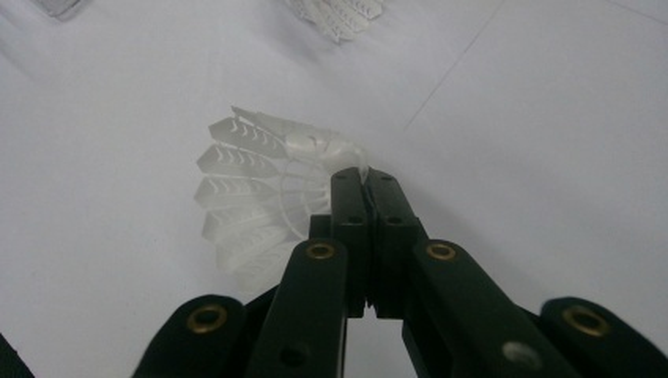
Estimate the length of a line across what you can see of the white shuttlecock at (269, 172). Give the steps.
Actual size ~ 7.3 cm
Edge pixels: (212, 242), (308, 125)
Size in the image = sqrt((308 - 212)**2 + (242 - 125)**2) = 151 px
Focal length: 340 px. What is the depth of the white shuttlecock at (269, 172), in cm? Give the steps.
Distance from the camera = focal length * actual size / size in the image = 340 * 7.3 / 151 = 16.4 cm
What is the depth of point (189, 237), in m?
0.176
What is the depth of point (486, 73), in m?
0.189
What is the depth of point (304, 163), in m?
0.156
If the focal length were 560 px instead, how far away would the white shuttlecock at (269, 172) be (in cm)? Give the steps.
Distance from the camera = focal length * actual size / size in the image = 560 * 7.3 / 151 = 27.1 cm
